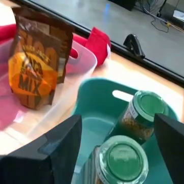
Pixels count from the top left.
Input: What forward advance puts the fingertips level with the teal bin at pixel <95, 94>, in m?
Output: ~0.137m
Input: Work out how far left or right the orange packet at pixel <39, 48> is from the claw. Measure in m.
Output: Left 0.090m
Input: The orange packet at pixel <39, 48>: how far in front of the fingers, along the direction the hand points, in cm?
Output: ~11.0cm
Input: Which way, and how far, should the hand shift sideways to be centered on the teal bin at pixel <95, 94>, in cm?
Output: Left 2.4cm
